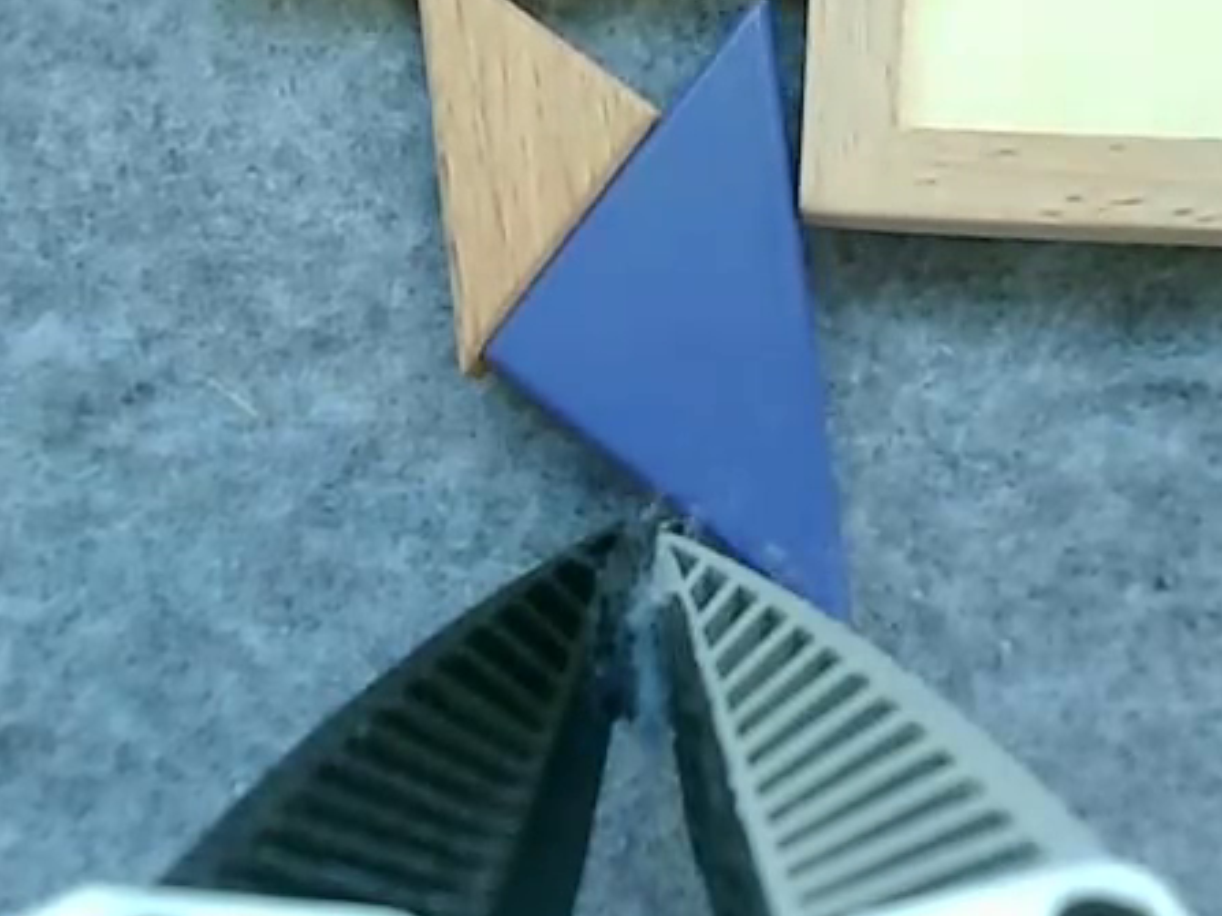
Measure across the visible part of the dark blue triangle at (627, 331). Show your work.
Real size ≈ 3.3 cm
Endpoints: (487, 351), (807, 307)
Size in the image = √((807 − 487)² + (351 − 307)²) = 323 px
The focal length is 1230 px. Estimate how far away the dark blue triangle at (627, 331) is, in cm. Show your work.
Depth = focal length × real size / size in the image = 1230 × 3.3 / 323 = 12.6 cm
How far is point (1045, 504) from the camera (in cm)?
13.0
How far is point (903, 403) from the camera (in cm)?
13.3
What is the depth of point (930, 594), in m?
0.131
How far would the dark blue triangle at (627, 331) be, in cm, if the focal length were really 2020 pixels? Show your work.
Depth = focal length × real size / size in the image = 2020 × 3.3 / 323 = 20.6 cm
